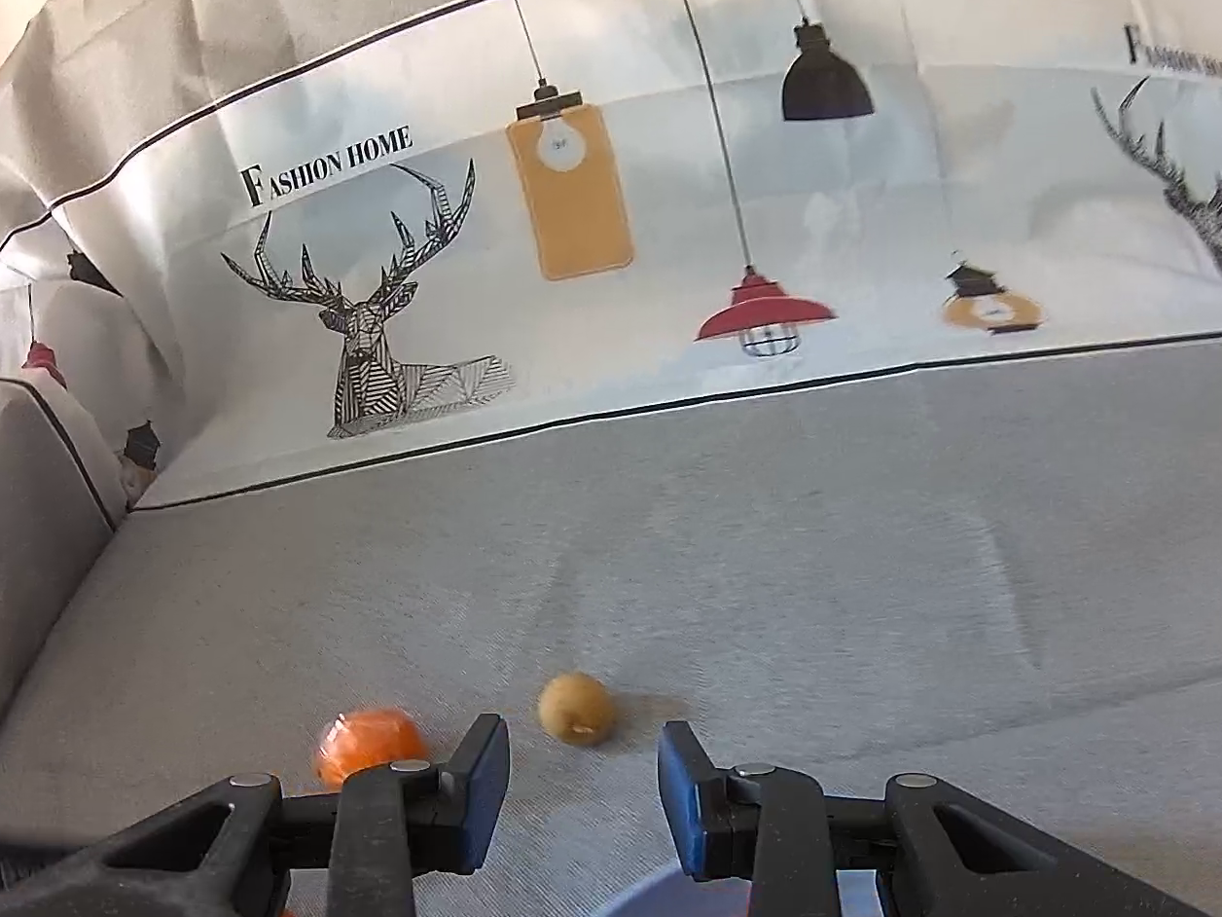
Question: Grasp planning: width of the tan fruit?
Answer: It measures about 3.0 cm.

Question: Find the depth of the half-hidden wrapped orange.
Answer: Looks like 24.7 cm.

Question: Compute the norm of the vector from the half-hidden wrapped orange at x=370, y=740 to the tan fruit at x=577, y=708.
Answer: That's roughly 7.5 cm.

